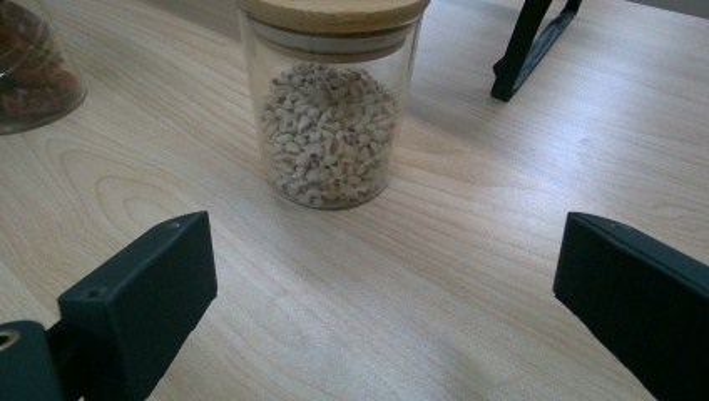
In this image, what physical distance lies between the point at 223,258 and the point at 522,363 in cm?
12.5

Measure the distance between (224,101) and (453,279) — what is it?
0.603 ft

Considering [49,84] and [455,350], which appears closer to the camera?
[455,350]

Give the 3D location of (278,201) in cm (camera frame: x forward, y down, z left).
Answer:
(18.0, 0.0, 3.7)

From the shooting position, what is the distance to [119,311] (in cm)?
5.5

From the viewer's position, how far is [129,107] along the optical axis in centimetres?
22.6

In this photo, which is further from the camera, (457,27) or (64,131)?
(457,27)

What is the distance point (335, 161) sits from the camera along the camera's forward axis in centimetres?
15.7

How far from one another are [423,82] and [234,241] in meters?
0.18

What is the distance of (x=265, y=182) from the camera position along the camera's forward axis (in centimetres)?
18.9

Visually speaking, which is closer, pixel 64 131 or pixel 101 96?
pixel 64 131

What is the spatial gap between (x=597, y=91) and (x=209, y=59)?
0.29m

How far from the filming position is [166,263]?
0.220ft

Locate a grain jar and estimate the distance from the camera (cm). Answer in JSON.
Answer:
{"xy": [330, 101], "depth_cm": 13.7}

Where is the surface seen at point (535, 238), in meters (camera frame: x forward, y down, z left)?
(0.172, 0.018, -0.086)

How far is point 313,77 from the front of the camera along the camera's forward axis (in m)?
0.13

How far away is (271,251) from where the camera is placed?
0.16m

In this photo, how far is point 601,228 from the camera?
8.1 centimetres
